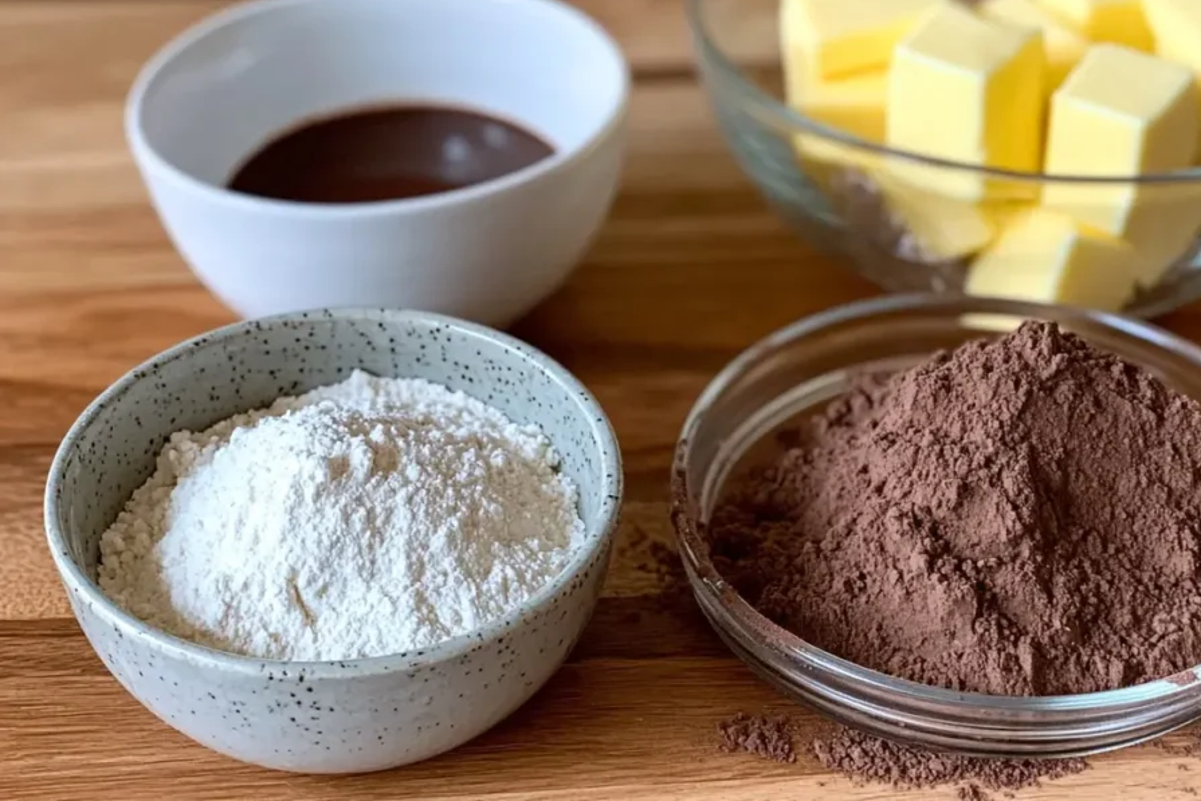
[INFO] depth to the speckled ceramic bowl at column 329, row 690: 0.425 m
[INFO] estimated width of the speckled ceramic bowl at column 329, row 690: 0.111 m
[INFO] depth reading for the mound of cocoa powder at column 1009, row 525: 0.465 m
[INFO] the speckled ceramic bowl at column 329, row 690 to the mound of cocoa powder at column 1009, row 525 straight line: 0.141 m
